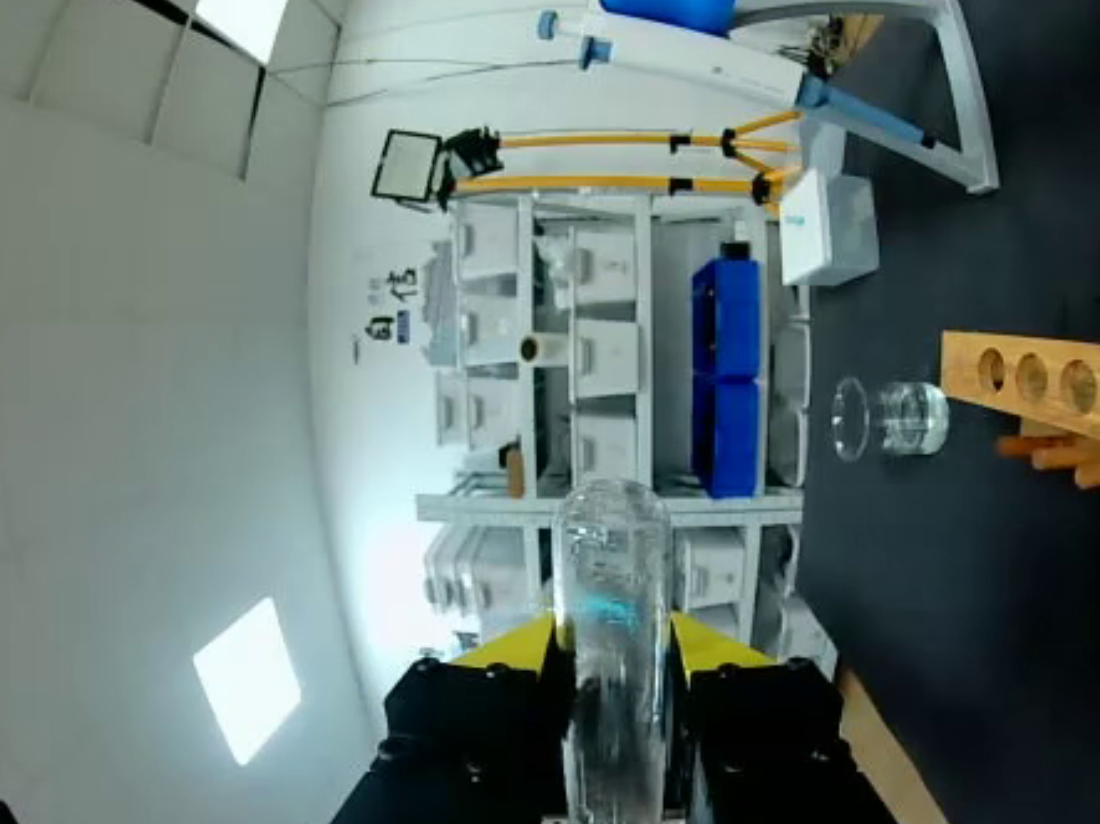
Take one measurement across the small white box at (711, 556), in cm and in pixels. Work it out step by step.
Actual span ~ 29.6 cm
Edges: (711, 529), (711, 604)
Apparent span = 604 - 529 = 75 px
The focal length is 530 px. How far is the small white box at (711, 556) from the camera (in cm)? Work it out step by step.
Distance = focal length * actual span / apparent span = 530 * 29.6 / 75 = 209.2 cm
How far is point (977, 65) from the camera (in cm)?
23.9
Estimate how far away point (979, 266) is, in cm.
30.0
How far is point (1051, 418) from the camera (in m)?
0.158
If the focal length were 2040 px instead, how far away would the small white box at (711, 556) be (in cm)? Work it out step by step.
Distance = focal length * actual span / apparent span = 2040 * 29.6 / 75 = 805.1 cm
